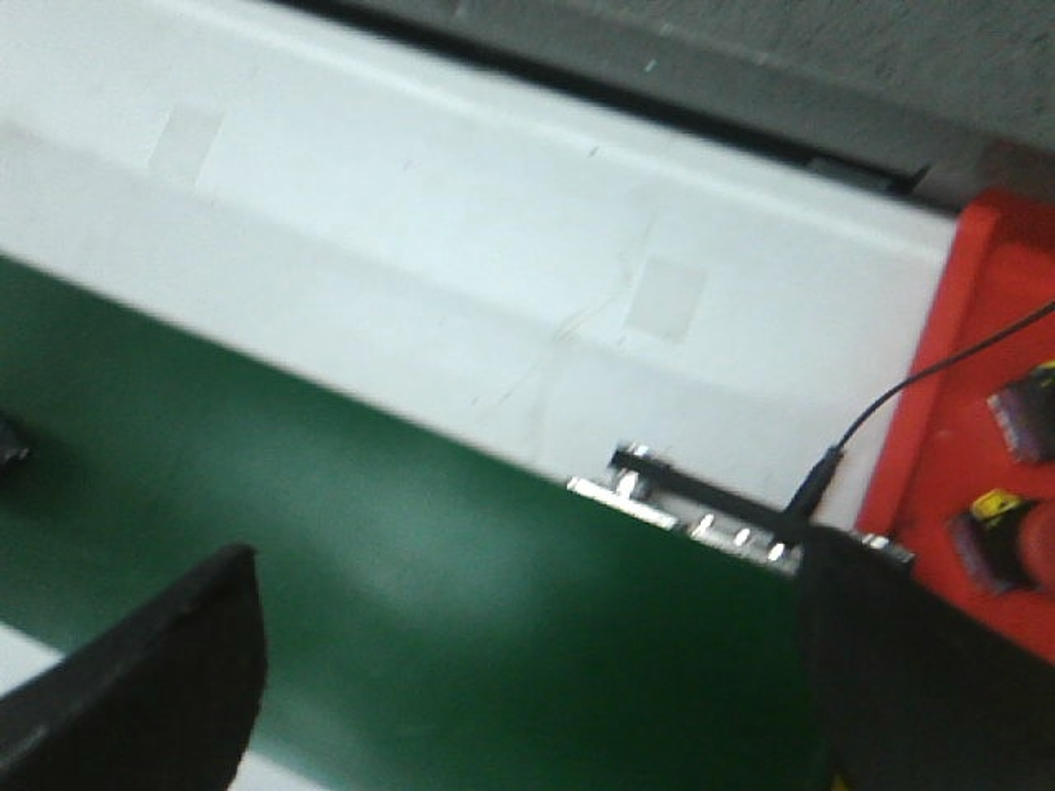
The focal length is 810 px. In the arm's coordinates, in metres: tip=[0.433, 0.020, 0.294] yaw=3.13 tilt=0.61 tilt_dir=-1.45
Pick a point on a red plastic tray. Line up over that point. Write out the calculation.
Red plastic tray: at (943, 457)
Going straight down, the gripper lands at: (588, 586)
Gap right in the picture ≈ 0.157 m
Gap up in the picture ≈ 0.053 m
Picture right, in the arm's axes = (cos(yaw), sin(yaw)) = (cos(3.13), sin(3.13)) = (-1.000, 0.012)
Picture up, in the arm's axes = (-sin(yaw), cos(yaw)) = (-0.012, -1.000)
Move = gap right * picture right + gap up * picture up = 0.157 * (-1.000, 0.012) + 0.053 * (-0.012, -1.000) = (-0.158, -0.051) m
Goal = tip + move = (0.433, 0.020) + (-0.158, -0.051) = (0.275, -0.031) m
Length of the move = sqrt((-0.158)^2 + (-0.051)^2) = 0.166 m
Lined up already (within 0.02 m)? 0.166 >= 0.02, so no
